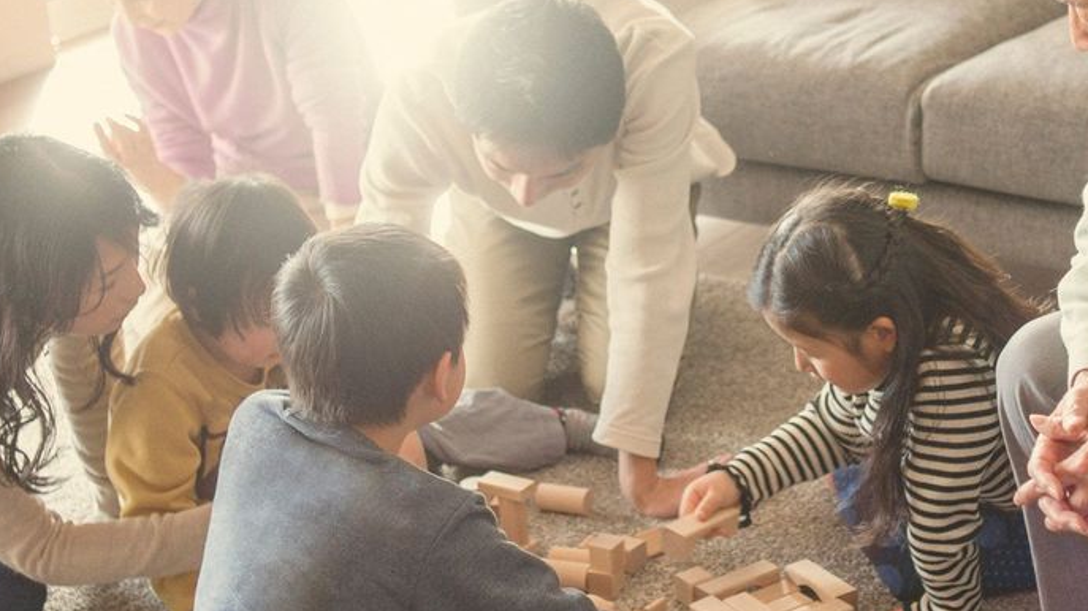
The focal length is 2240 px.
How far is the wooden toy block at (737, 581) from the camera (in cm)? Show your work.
Opposite edges: (701, 593), (778, 565)
Physical span ≈ 9.4 cm
Apparent span = √((778 - 701)² + (593 - 565)²) = 82 px
Depth = focal length · physical span / apparent span = 2240 · 9.4 / 82 = 256.8 cm
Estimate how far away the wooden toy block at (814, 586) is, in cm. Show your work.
Opposite edges: (786, 565), (853, 604)
Physical span ≈ 8.9 cm
Apparent span = √((853 - 786)² + (604 - 565)²) = 78 px
Depth = focal length · physical span / apparent span = 2240 · 8.9 / 78 = 255.6 cm
